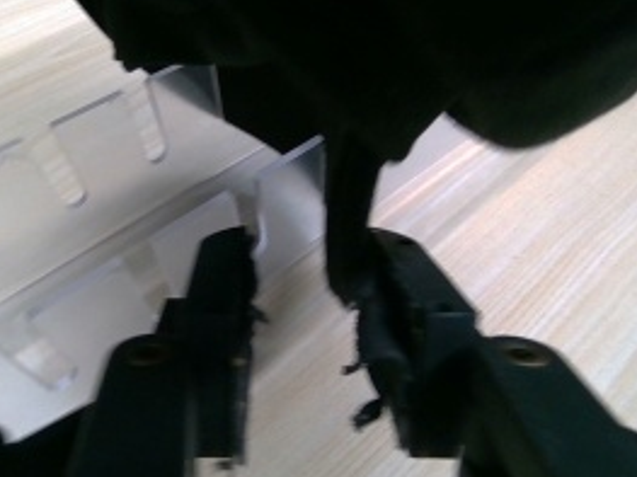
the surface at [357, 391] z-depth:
198 mm
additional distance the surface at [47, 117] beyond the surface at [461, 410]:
194 mm
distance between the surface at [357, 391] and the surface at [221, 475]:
58 mm
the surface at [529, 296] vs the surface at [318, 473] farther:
the surface at [529, 296]
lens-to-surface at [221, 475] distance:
176 mm
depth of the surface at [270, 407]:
192 mm
